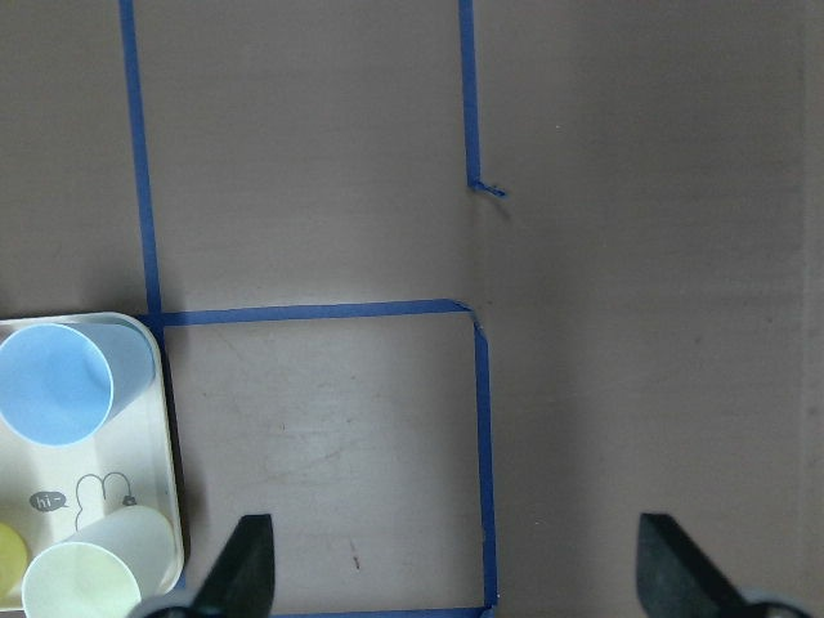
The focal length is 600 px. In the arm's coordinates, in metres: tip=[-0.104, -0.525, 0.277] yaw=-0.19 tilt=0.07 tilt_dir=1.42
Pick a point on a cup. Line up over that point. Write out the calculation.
Cup: pixel (70, 376)
Going straight down, the gripper lands at: (436, 370)
Gap right in the picture ≈ -0.264 m
Gap up in the picture ≈ 0.003 m
Picture right, in the arm's axes = (cos(yaw), sin(yaw)) = (cos(-0.19), sin(-0.19)) = (0.982, -0.189)
Picture up, in the arm's axes = (-sin(yaw), cos(yaw)) = (0.189, 0.982)
Move = gap right × picture right + gap up × picture up = -0.264 × (0.982, -0.189) + 0.003 × (0.189, 0.982) = (-0.259, 0.053) m
Target = tip + move = (-0.104, -0.525) + (-0.259, 0.053) = (-0.363, -0.472) m
Distance to move = √((-0.259)² + 0.053²) = 0.264 m
Lined up before the move (within 0.02 m)? 0.264 ≥ 0.02, so no
